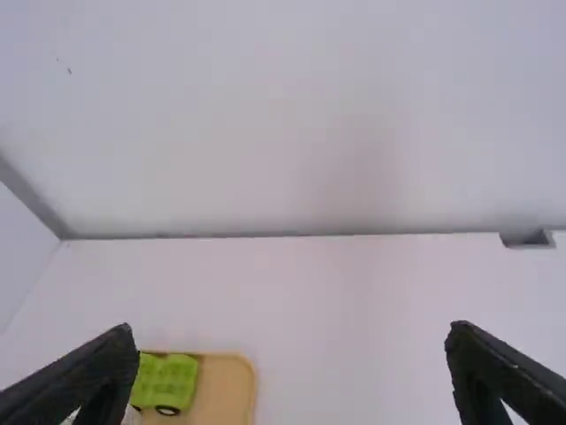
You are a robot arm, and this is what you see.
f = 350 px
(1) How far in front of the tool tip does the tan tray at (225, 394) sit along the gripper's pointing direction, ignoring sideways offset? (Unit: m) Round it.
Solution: 0.19 metres
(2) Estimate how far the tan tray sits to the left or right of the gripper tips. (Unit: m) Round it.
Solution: 0.08 metres to the left
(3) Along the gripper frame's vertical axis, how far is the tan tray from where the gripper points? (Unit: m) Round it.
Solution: 0.29 metres down
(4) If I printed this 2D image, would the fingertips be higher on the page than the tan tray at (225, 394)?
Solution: yes
